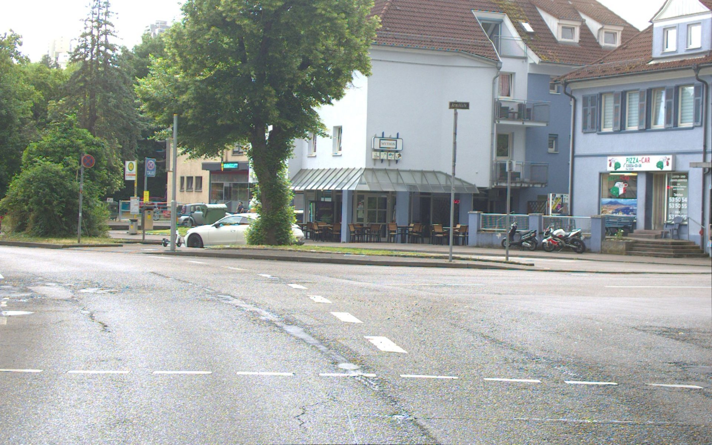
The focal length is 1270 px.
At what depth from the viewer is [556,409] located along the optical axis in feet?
31.2

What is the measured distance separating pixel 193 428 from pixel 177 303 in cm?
978

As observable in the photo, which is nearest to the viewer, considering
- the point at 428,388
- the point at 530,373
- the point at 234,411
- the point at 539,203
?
the point at 234,411

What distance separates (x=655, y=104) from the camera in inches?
2009

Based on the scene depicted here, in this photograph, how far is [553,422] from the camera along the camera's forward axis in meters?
8.99

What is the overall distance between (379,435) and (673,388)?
375 cm

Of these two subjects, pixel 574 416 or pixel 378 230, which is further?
pixel 378 230

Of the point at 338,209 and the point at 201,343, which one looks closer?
the point at 201,343

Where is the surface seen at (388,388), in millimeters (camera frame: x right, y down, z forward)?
(277, 1358, 10202)

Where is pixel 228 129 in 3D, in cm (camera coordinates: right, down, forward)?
(-379, -265, 3851)

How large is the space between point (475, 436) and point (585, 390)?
2.54 metres

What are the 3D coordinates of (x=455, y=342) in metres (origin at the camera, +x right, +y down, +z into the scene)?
(1.12, 1.36, 13.96)

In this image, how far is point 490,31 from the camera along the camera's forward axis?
2383 inches

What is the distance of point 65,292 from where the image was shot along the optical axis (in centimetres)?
1982

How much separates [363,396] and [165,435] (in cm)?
219

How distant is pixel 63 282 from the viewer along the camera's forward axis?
72.9 ft

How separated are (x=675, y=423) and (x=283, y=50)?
28483 mm

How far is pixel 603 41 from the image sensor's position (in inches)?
2498

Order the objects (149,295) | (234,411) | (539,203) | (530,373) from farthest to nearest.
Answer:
(539,203)
(149,295)
(530,373)
(234,411)

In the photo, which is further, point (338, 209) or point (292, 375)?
point (338, 209)

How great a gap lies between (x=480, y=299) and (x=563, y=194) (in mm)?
33678

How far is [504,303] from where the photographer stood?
794 inches

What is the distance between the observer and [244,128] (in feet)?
127
